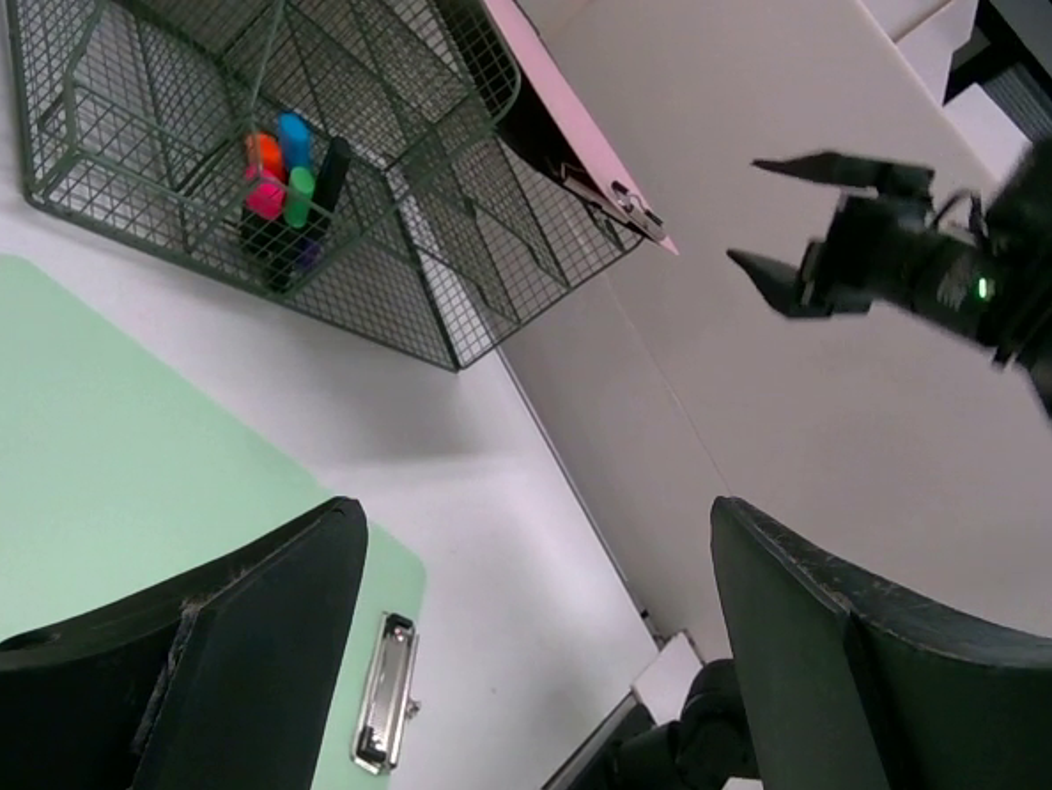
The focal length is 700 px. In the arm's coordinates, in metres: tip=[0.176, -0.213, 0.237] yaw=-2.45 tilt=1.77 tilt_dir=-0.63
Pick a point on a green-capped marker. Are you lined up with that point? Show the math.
Green-capped marker: pixel (296, 211)
Spot straight below the gripper: left of the image
Error right in the image ≈ -0.086 m (as if seen from straight overhead; perspective puts the point's pixel right of the landing spot)
Error up in the image ≈ 0.351 m
Image right, in the arm's axes = (cos(yaw), sin(yaw)) = (cos(-2.45), sin(-2.45)) = (-0.770, -0.638)
Image up, in the arm's axes = (-sin(yaw), cos(yaw)) = (0.638, -0.770)
Move = error right · image right + error up · image up = -0.086 · (-0.770, -0.638) + 0.351 · (0.638, -0.770) = (0.290, -0.215) m
New position = tip + move = (0.176, -0.213) + (0.290, -0.215) = (0.466, -0.428) m
Length of the move = √(0.290² + (-0.215)²) = 0.361 m
Lined up (within 0.02 m)? 0.361 ≥ 0.02, so no
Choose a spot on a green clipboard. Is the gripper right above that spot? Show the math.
Green clipboard: pixel (146, 482)
Spot straight below the gripper: left of the image
Error right in the image ≈ -0.041 m (as if seen from straight overhead; perspective puts the point's pixel right of the landing spot)
Error up in the image ≈ 0.162 m
Image right, in the arm's axes = (cos(yaw), sin(yaw)) = (cos(-2.45), sin(-2.45)) = (-0.770, -0.638)
Image up, in the arm's axes = (-sin(yaw), cos(yaw)) = (0.638, -0.770)
Move = error right · image right + error up · image up = -0.041 · (-0.770, -0.638) + 0.162 · (0.638, -0.770) = (0.135, -0.099) m
New position = tip + move = (0.176, -0.213) + (0.135, -0.099) = (0.311, -0.312) m
Length of the move = √(0.135² + (-0.099)²) = 0.167 m
Lined up (within 0.02 m)? 0.167 ≥ 0.02, so no
